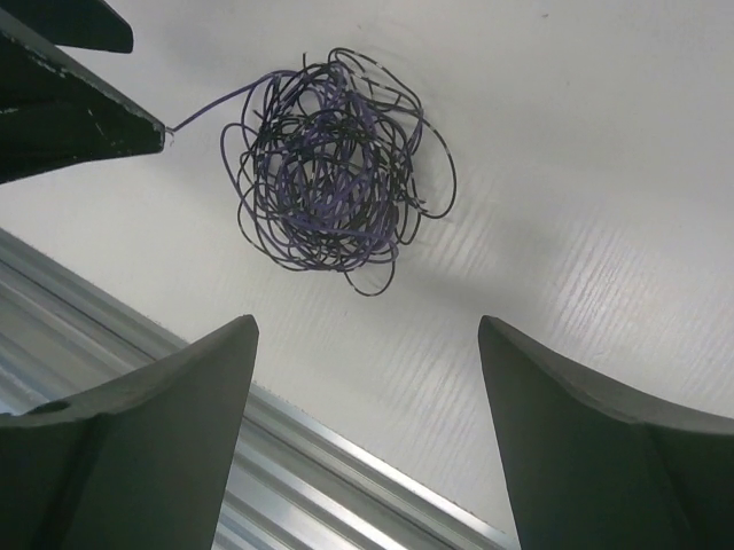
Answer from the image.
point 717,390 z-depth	9 inches.
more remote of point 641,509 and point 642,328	Point 642,328.
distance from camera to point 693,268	9 inches.
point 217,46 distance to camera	11 inches.
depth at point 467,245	10 inches.
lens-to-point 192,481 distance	4 inches.
